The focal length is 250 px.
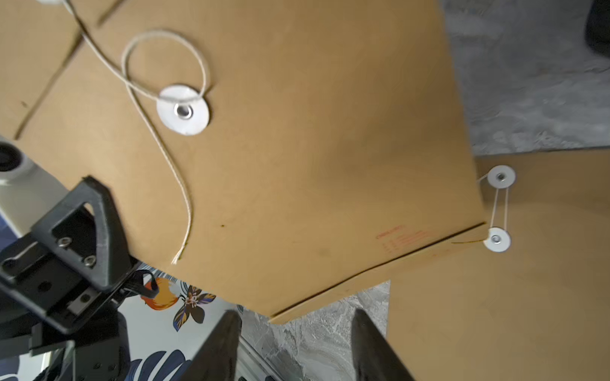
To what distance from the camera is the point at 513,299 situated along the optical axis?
27.3 centimetres

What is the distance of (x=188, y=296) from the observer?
662 mm

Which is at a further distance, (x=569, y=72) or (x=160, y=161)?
(x=569, y=72)

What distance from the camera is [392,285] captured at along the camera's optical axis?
1.229 feet

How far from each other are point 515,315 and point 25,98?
0.413 m

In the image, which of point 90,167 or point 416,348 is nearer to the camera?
point 90,167

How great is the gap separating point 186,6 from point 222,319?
10.2 centimetres

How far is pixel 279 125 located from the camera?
118mm

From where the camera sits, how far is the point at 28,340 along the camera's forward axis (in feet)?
0.573

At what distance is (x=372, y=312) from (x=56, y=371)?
37.1 centimetres

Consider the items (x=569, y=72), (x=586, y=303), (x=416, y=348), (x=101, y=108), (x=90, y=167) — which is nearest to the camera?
(x=101, y=108)

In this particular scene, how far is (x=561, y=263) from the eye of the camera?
250 millimetres

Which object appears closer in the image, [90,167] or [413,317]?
[90,167]

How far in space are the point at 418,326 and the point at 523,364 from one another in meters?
0.103

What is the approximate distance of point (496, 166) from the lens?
11.61 inches

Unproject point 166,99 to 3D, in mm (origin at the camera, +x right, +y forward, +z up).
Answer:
(-61, 108, 38)

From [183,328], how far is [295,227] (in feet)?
2.136

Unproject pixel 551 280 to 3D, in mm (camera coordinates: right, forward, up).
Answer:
(235, 254, -79)

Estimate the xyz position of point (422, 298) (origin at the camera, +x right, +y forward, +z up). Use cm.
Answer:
(15.2, 34.1, -13.1)

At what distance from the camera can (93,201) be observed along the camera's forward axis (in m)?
0.146

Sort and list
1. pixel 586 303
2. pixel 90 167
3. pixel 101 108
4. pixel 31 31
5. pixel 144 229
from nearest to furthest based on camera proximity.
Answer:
1. pixel 31 31
2. pixel 101 108
3. pixel 90 167
4. pixel 144 229
5. pixel 586 303

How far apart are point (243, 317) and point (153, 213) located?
0.626 metres

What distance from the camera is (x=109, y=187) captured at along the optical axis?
14.5 centimetres
